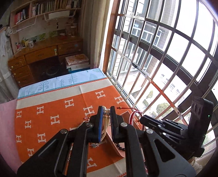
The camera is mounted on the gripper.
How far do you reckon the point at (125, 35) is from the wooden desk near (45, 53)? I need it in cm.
96.4 cm.
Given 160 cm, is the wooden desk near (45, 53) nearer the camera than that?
Yes.
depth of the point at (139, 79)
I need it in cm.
72.9 cm.
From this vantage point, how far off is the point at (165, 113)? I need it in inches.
19.9 in.
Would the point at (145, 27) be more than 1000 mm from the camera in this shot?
No.
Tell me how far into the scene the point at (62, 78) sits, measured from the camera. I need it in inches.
19.3 in.
